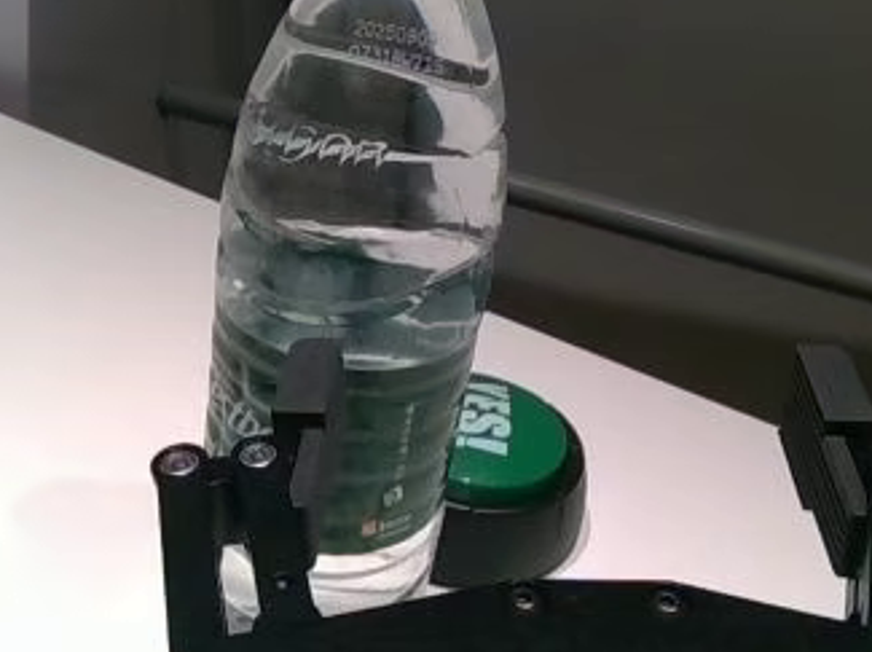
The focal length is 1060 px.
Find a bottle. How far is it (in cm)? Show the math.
Pixel: (363, 189)
Edge pixels: (223, 188), (495, 237)
Span in pixels = √((495 - 223)² + (237 - 188)²) = 276 px
Physical span ≈ 5.6 cm
Depth = focal length · physical span / span in pixels = 1060 · 5.6 / 276 = 21.5 cm
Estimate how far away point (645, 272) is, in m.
0.950
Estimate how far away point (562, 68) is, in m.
0.887
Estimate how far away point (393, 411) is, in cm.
22.2
